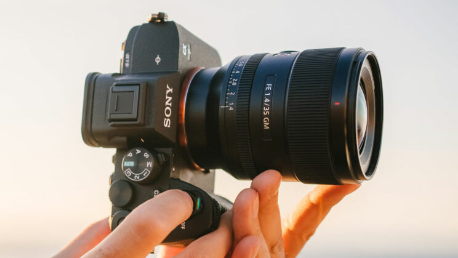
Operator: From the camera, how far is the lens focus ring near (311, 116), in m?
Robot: 0.376 metres.
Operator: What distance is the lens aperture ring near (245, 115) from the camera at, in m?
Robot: 0.396 metres.
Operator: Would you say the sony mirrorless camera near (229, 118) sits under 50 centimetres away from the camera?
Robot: Yes.
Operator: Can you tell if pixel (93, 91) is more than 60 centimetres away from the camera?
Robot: No.
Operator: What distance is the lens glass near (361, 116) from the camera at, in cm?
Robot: 38.7 centimetres.
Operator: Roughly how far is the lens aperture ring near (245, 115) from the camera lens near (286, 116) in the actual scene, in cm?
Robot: 2.4 centimetres.
